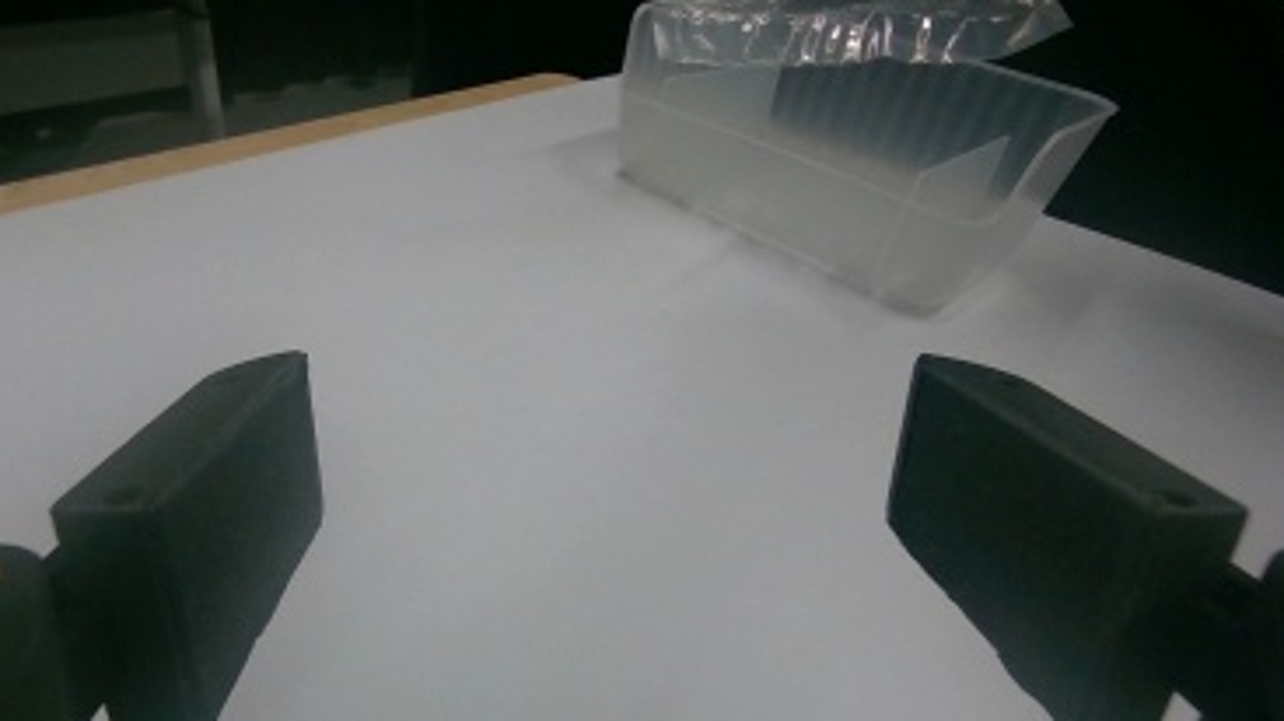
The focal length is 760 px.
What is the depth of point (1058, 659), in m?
0.07
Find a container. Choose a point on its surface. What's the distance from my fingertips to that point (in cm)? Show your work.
Where the fingertips would meet: pixel (593, 387), depth ≈ 10.8 cm
Container: pixel (886, 166), depth ≈ 46.9 cm
Forward = object depth − fingertip depth = 46.9 − 10.8 = 36.1 cm
Right of the fingertips ≈ 19.8 cm
Down from the fingertips ≈ -15.3 cm
Straight-line distance = √(forward² + right² + down²) = √(36.1² + 19.8² + (-15.3)²) = 43.9 cm
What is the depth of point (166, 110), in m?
1.96
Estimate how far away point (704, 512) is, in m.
0.25
